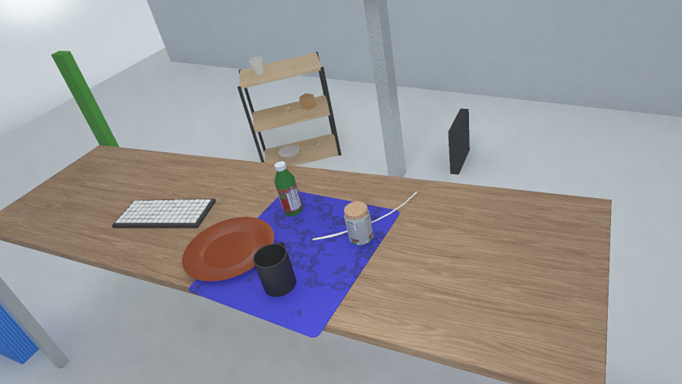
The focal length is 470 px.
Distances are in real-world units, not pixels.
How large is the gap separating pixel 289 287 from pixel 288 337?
101.9 cm

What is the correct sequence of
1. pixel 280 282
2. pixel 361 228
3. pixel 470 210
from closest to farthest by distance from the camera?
1. pixel 280 282
2. pixel 361 228
3. pixel 470 210

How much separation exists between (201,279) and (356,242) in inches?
15.72

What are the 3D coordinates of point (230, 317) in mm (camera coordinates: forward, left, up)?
(2184, 512, -581)

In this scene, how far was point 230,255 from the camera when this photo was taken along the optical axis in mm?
1249

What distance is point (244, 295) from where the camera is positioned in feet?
3.697

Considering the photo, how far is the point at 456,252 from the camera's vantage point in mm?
1123

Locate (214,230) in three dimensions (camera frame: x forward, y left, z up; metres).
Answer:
(1.341, 0.359, -0.110)

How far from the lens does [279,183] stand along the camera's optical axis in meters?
1.289

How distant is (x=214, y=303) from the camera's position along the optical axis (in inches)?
89.45

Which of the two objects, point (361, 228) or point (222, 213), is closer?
point (361, 228)

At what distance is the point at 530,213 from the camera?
1189 mm

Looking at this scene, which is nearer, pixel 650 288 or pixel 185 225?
pixel 185 225

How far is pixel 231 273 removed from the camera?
1.180 metres

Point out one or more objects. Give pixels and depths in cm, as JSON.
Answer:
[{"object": "jar", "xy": [358, 223], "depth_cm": 115.2}, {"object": "plate", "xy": [226, 248], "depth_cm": 127.6}, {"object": "keyboard", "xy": [165, 214], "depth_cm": 145.1}, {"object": "bottle", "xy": [287, 190], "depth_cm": 129.8}]

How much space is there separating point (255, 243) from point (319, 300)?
29.1cm

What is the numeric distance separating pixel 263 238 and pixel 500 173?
1.845 metres

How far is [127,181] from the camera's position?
1.701m
